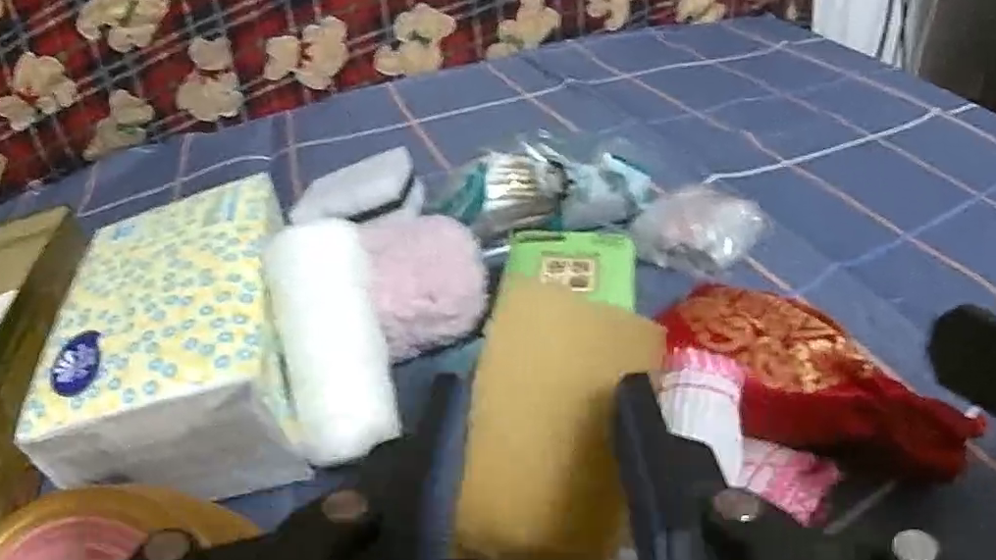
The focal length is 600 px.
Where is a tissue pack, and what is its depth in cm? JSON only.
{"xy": [161, 382], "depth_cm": 14.0}
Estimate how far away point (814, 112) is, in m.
0.404
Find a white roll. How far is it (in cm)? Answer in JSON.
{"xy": [313, 263], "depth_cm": 18.4}
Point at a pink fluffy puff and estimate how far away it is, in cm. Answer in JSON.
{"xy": [428, 272], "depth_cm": 21.7}
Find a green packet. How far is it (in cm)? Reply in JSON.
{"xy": [586, 263], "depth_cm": 22.2}
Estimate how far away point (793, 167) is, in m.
0.335
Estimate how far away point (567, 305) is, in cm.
13.2
